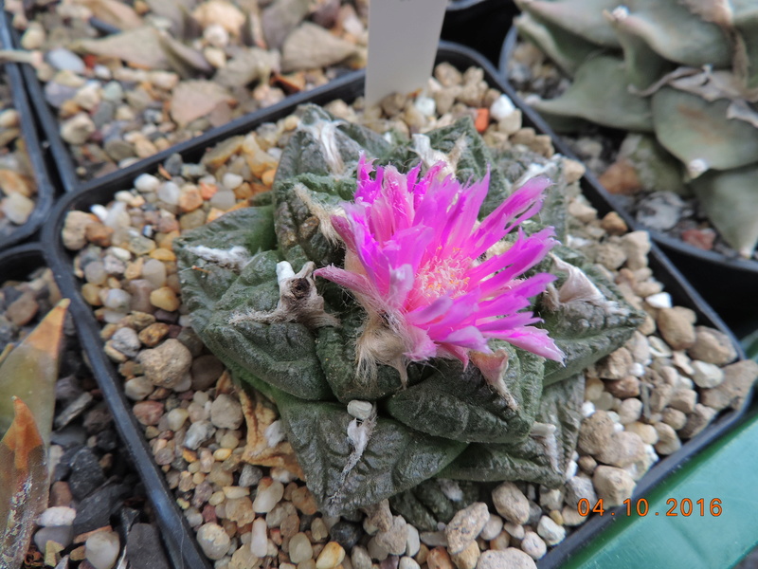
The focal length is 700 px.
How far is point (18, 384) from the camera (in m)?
0.113
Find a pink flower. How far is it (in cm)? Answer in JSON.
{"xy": [440, 266], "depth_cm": 8.9}
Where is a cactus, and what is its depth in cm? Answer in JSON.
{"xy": [402, 379], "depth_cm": 9.2}
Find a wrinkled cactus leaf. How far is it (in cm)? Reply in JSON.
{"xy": [372, 466], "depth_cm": 9.3}
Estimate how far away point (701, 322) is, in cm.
13.3
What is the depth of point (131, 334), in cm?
11.8
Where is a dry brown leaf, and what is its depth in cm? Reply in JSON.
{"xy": [128, 47], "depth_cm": 16.2}
